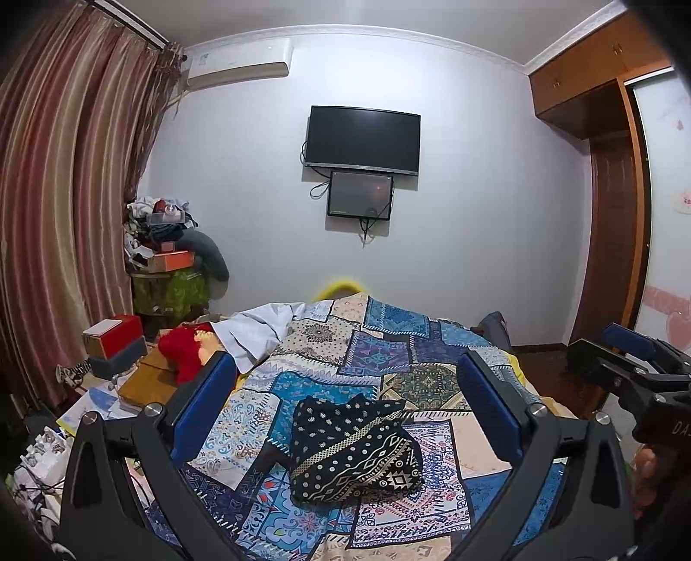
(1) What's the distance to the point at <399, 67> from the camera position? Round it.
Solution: The point at <399, 67> sits about 1.5 metres away.
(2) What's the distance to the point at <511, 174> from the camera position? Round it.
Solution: The point at <511, 174> sits about 1.6 metres away.
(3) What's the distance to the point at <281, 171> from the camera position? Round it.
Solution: The point at <281, 171> sits about 1.7 metres away.
